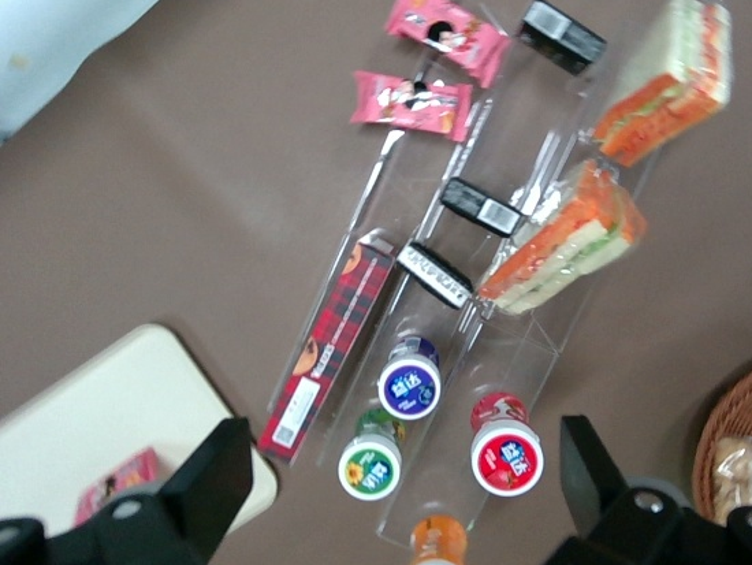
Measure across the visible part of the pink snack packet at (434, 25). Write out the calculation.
Actual size ≈ 12.2 cm
Opposite edges: (395, 3), (500, 62)
Size in pixels = √((500 - 395)² + (62 - 3)²) = 120 px
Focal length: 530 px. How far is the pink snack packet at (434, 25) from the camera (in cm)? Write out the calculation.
Depth = focal length × actual size / size in pixels = 530 × 12.2 / 120 = 53.9 cm
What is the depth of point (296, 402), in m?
0.52
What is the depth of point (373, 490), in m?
0.47
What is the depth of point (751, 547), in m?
0.08
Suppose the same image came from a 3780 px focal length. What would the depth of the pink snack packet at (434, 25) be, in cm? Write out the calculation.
Depth = focal length × actual size / size in pixels = 3780 × 12.2 / 120 = 384.3 cm
